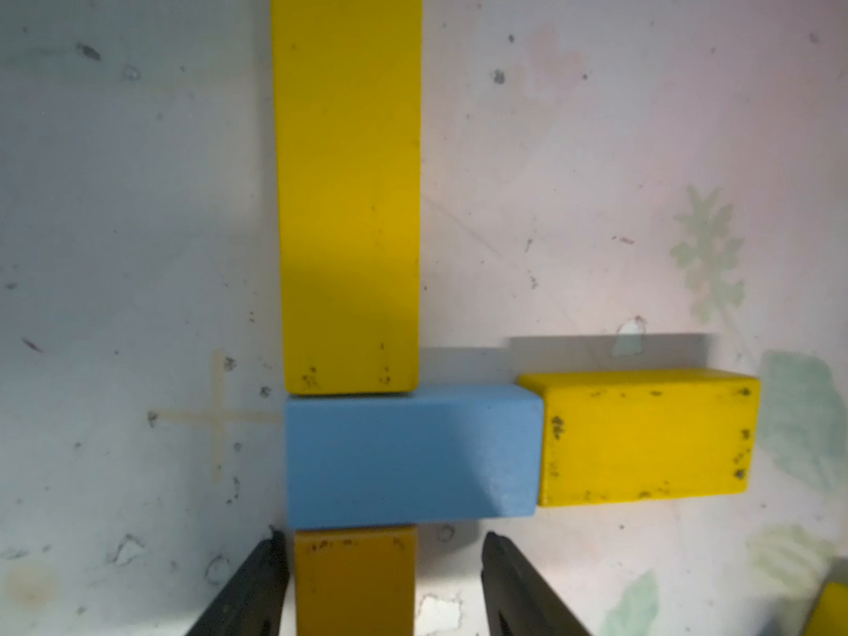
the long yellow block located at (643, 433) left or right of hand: Right.
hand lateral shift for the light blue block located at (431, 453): Right by 0.010 meters.
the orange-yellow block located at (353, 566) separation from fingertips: 0.015 meters.
